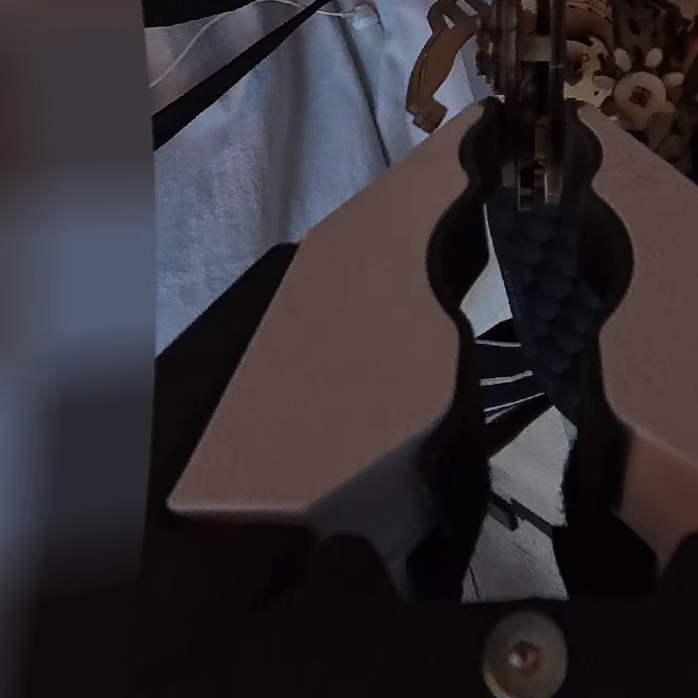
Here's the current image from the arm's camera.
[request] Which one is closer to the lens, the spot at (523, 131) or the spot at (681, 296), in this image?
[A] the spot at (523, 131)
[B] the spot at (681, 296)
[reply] B
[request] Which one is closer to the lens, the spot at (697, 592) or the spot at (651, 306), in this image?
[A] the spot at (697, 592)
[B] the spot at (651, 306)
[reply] A
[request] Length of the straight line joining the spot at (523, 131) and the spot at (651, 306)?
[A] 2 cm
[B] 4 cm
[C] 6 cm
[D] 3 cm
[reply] C
